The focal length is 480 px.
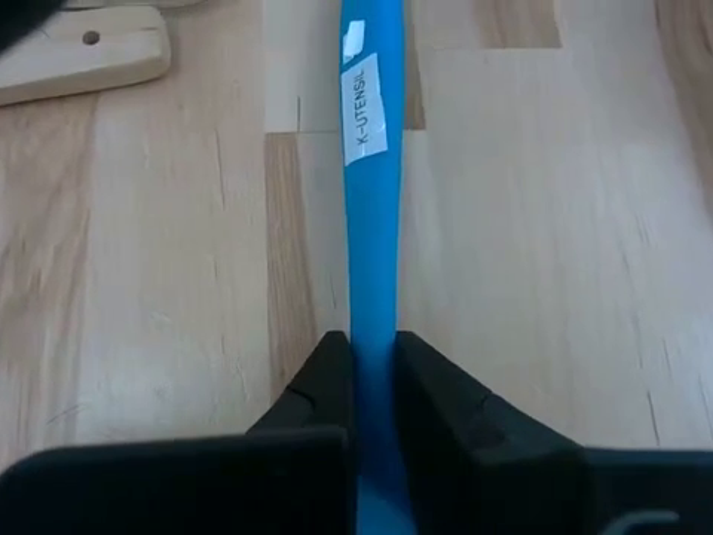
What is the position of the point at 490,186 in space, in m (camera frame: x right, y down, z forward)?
(0.030, -0.018, 0.109)

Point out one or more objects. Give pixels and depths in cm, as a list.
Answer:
- blue handle (367, 318): 9.3 cm

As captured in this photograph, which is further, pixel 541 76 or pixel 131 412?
pixel 541 76

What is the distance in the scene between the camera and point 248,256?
0.101 metres

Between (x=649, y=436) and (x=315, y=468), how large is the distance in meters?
0.094

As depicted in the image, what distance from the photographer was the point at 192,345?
96 millimetres

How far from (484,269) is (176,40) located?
0.288ft

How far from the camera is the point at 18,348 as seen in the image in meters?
0.093

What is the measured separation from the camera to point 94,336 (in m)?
0.095

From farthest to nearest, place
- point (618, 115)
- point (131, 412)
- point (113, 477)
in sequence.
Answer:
1. point (618, 115)
2. point (131, 412)
3. point (113, 477)

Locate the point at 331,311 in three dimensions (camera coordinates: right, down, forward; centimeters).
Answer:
(-0.5, 0.9, 10.0)

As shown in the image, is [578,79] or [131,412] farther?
[578,79]

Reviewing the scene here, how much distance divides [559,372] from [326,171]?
66 mm

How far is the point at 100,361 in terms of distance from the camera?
3.70 inches

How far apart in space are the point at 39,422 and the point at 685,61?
6.57 inches

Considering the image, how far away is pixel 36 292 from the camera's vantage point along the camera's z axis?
3.78 inches

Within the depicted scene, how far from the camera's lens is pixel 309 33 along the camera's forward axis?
113mm

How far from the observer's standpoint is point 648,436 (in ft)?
0.329
